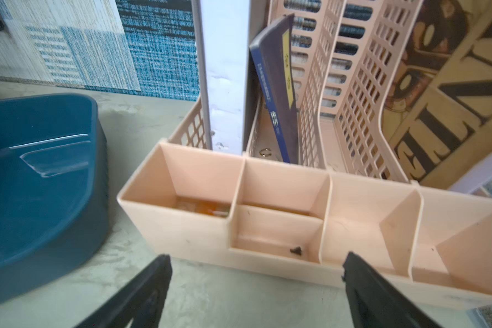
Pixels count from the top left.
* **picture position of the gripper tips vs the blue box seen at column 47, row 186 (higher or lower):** lower
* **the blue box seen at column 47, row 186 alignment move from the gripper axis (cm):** left: 27.4; down: 4.3
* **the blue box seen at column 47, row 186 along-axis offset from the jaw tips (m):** 0.138
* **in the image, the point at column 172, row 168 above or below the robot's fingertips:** above
